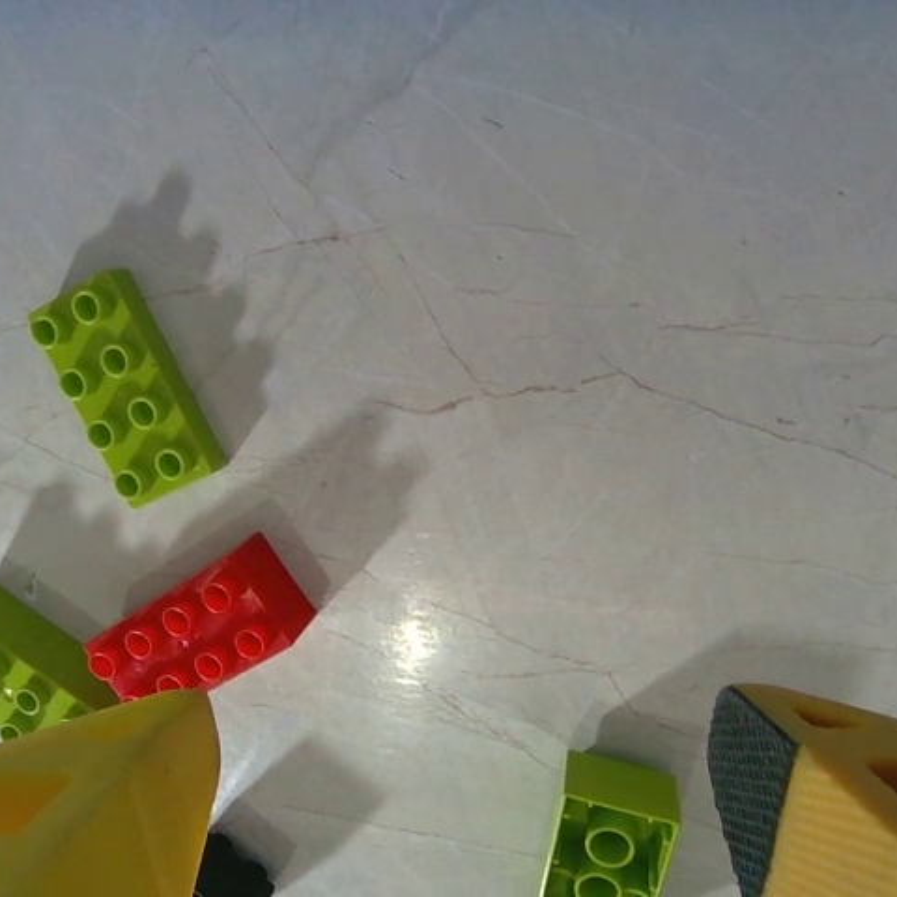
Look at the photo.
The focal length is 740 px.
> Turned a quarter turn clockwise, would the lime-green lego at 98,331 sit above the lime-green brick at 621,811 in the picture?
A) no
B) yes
B
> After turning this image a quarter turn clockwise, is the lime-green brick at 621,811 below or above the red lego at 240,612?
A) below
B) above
A
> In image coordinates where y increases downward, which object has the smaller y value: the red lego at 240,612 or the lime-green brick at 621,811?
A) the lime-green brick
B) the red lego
B
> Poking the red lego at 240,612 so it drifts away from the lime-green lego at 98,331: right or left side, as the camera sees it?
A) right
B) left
B
